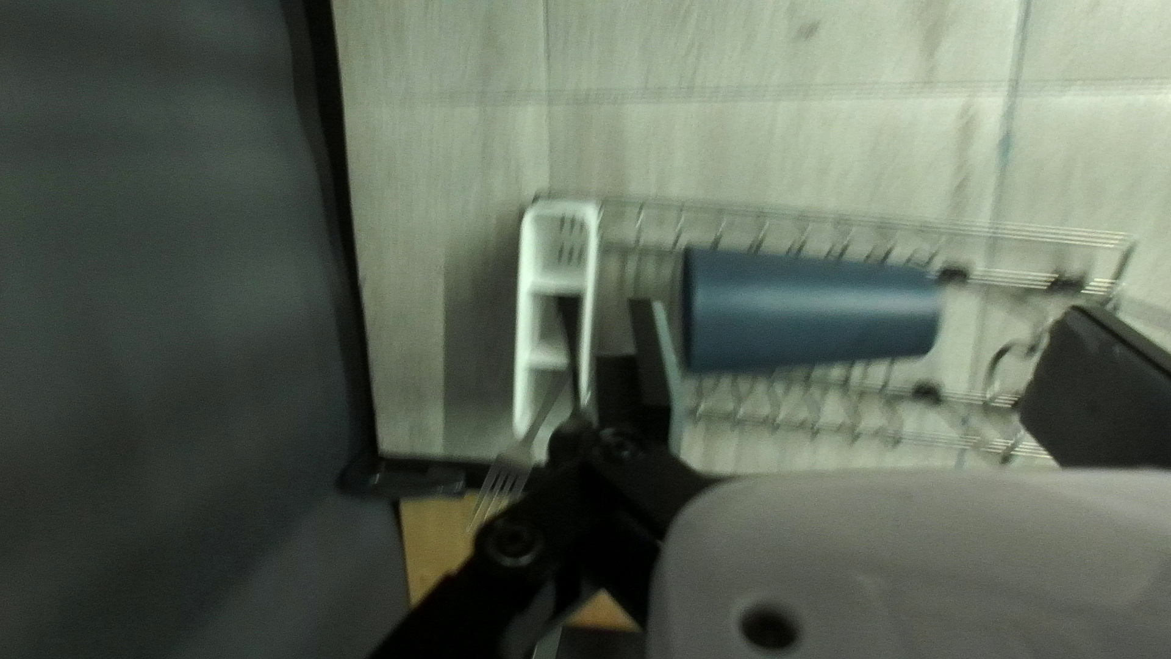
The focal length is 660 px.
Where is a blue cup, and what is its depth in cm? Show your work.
Position in the image: (782, 310)
Endpoints: (682, 310), (938, 317)
Apparent span = √((938 - 682)² + (317 - 310)²) = 256 px
Actual span ≈ 15.4 cm
Depth = focal length · actual span / apparent span = 660 · 15.4 / 256 = 39.7 cm
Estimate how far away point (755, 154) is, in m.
0.46
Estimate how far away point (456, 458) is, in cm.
55.6
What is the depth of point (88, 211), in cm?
33.6
